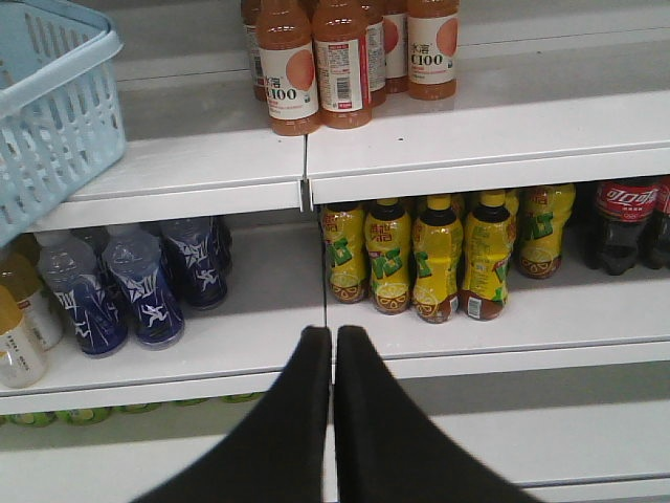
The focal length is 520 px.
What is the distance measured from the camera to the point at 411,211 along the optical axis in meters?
0.71

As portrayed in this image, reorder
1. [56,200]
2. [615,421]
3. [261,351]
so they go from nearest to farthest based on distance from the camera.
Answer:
[56,200] → [261,351] → [615,421]

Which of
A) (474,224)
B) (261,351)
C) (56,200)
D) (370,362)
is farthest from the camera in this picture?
(261,351)

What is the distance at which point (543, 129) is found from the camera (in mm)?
590

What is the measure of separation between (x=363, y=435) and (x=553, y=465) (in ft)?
2.97

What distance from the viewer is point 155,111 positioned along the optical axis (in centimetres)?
74.8

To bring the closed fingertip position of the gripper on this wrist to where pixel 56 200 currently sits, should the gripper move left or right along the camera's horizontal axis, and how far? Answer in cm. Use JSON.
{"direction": "left", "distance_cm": 28.5}

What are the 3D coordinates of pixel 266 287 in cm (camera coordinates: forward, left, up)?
(87.1, 11.3, -8.9)

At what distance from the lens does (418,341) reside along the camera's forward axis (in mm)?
739

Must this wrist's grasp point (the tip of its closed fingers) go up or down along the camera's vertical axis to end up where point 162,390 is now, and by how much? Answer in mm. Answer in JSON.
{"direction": "down", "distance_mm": 187}

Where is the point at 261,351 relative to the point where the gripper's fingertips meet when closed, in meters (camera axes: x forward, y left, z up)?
(0.634, 0.106, -0.140)

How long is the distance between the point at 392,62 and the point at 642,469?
73.8 cm

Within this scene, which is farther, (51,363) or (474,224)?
(51,363)

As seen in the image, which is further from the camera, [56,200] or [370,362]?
[56,200]

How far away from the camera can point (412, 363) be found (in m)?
0.71

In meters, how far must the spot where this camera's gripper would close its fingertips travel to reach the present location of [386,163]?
0.45

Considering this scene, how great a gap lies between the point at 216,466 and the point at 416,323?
0.72 meters

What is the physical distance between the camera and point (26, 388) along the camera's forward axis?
72.8cm

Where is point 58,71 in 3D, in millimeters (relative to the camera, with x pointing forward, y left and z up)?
(478, 252, 149)

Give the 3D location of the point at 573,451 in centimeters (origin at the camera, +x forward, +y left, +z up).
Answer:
(85.4, -39.2, -35.4)

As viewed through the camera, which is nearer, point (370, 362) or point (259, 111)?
point (370, 362)

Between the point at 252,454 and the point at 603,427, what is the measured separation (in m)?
0.99

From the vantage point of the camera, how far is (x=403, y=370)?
71.6 centimetres

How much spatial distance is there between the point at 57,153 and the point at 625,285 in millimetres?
788

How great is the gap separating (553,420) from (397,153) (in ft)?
2.00

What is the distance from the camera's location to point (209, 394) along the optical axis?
72.9cm

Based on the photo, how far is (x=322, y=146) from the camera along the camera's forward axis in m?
0.61
